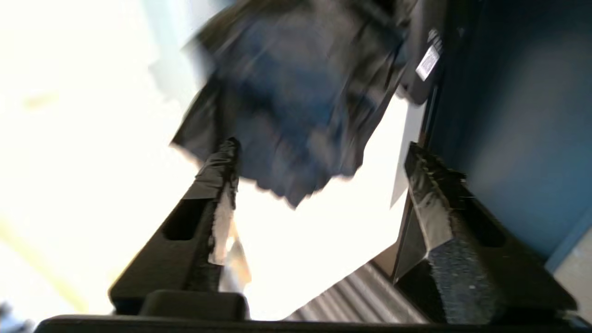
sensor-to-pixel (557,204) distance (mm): 396
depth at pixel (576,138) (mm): 354
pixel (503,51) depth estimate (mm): 382
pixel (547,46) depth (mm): 342
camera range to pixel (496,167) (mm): 450
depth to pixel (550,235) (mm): 417
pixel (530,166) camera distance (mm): 408
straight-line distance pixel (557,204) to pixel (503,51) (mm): 216
